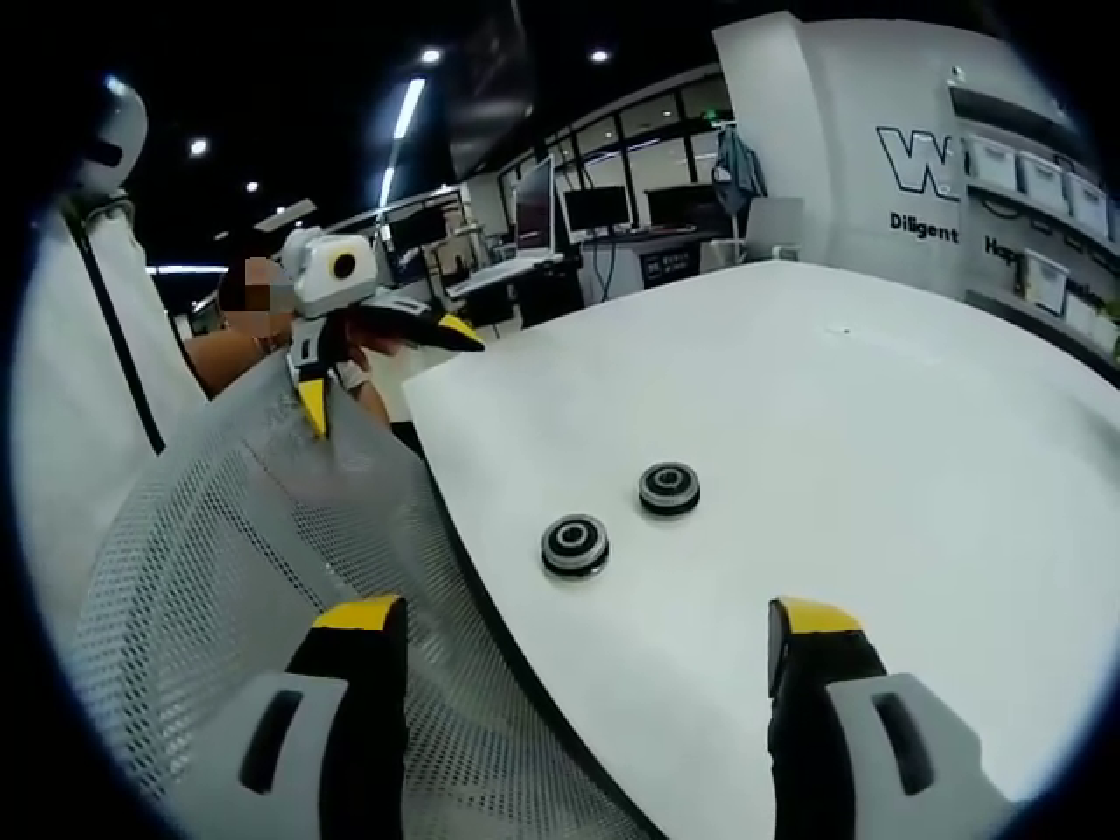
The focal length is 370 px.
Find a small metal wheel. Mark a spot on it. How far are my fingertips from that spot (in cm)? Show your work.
Where the fingertips would meet: pixel (586, 601), depth: about 12.5 cm
Small metal wheel: pixel (573, 543), depth: about 21.9 cm
Ahead = object depth - fingertip depth = 21.9 - 12.5 = 9.4 cm
Right of the fingertips: about -0.6 cm
Down from the fingertips: about 0.6 cm
Straight-line distance = sqrt(ahead^2 + right^2 + down^2) = sqrt(9.4^2 + (-0.6)^2 + 0.6^2) = 9.4 cm
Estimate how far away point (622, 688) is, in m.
0.152
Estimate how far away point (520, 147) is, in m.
4.039
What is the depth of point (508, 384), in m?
0.490
